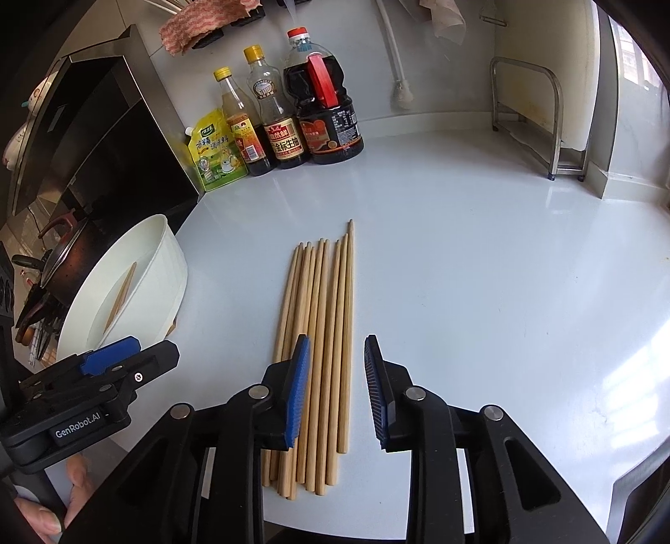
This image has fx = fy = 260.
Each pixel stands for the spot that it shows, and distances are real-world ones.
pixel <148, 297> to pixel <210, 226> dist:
22 centimeters
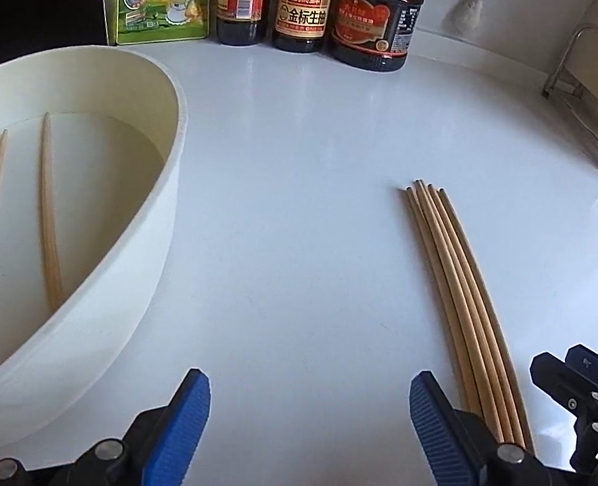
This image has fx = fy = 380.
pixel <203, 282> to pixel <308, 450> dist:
11 centimeters
